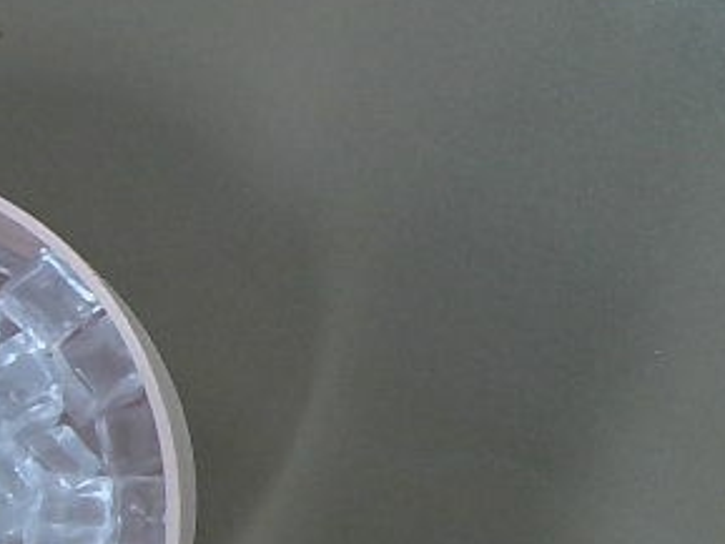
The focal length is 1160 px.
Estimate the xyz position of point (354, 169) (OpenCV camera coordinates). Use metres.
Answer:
(-0.002, -0.036, 0.409)

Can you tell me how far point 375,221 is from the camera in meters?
0.41

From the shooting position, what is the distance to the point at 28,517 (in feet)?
1.18

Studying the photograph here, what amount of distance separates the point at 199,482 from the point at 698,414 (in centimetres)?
17.2

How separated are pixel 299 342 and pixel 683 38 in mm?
169

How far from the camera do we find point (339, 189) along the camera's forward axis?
0.41m

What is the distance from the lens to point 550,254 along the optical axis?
15.50 inches

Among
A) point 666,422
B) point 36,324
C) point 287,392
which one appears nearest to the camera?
point 36,324

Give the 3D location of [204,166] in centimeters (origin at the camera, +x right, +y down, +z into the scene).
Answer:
(-5.6, -3.7, 41.9)

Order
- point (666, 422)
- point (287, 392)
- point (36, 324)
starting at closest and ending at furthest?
point (36, 324), point (666, 422), point (287, 392)

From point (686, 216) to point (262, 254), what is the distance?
0.15m

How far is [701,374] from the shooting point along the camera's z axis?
380mm

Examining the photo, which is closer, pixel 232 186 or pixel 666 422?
pixel 666 422

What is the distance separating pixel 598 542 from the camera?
1.249ft

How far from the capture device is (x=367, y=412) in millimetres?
400

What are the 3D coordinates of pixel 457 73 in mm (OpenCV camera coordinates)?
(34, -70, 406)

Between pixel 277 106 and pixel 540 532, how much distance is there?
0.573ft

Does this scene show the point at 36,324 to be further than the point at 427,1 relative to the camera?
No

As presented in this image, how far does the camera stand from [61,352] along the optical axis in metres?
0.35

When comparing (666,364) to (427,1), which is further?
(427,1)

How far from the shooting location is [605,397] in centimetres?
38.5

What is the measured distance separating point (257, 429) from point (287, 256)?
61mm

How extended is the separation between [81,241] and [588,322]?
18.2 cm
